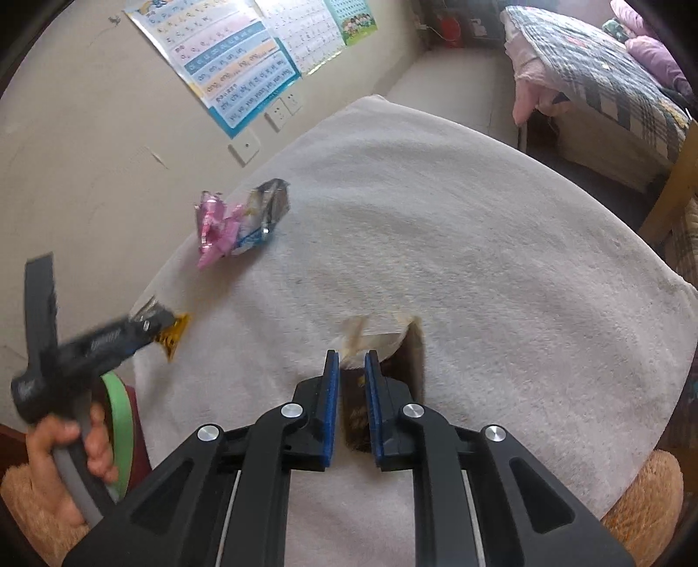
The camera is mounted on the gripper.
* **more remote of the spot at pixel 392,245 and the spot at pixel 229,291:** the spot at pixel 229,291
* **yellow wrapper pixel:** 177,336
